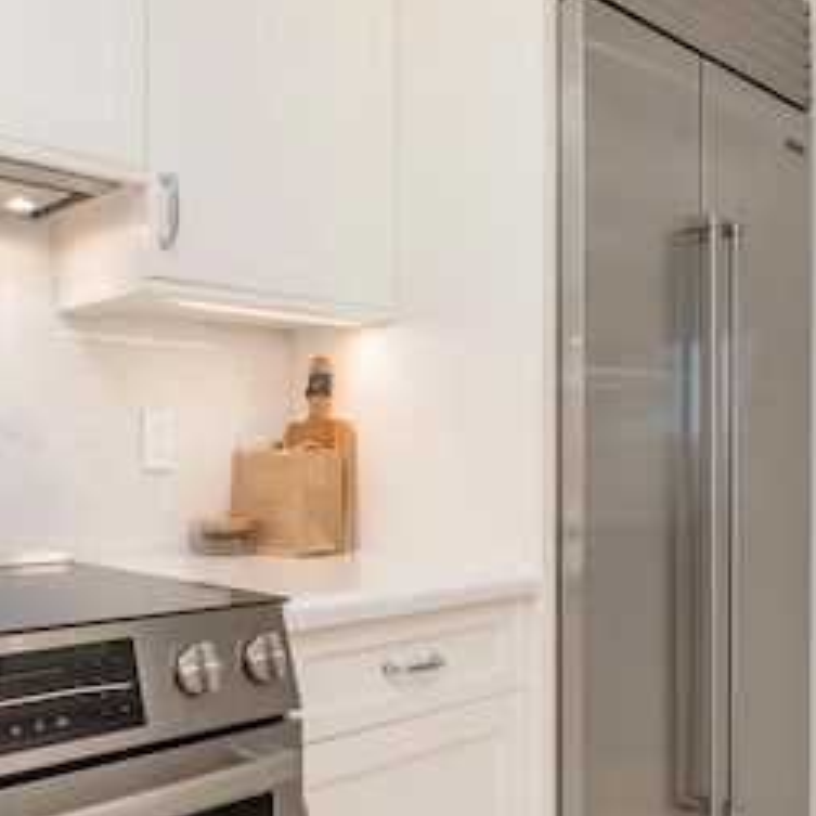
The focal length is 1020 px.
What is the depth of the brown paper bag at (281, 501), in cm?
199.9
